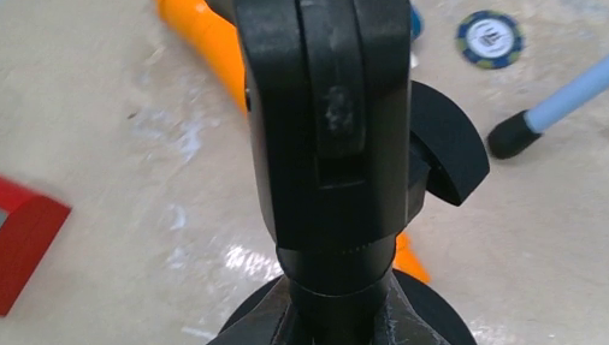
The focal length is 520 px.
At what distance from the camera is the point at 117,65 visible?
326mm

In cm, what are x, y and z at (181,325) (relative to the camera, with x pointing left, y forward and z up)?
(6.1, 26.6, -7.7)

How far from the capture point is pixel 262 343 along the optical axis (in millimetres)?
90

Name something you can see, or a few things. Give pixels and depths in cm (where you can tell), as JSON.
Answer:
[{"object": "orange microphone", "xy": [194, 9]}, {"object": "microphone stand", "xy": [333, 105], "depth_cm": 6.1}]

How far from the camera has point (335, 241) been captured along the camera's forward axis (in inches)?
2.89

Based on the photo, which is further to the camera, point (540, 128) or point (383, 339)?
point (540, 128)

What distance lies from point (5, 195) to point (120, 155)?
0.06 meters

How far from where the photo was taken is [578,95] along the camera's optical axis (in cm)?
23.5

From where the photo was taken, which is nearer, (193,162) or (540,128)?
(540,128)

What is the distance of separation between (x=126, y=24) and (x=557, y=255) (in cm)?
28.6

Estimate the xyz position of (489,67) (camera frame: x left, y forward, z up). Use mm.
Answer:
(-108, 295, 61)

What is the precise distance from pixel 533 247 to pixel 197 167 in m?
0.19

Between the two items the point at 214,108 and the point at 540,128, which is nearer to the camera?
the point at 540,128

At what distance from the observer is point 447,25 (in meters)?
0.31

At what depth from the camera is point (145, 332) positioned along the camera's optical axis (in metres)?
0.27

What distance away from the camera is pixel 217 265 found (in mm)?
274

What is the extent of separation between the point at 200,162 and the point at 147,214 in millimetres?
39

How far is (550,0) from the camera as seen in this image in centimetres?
30.8
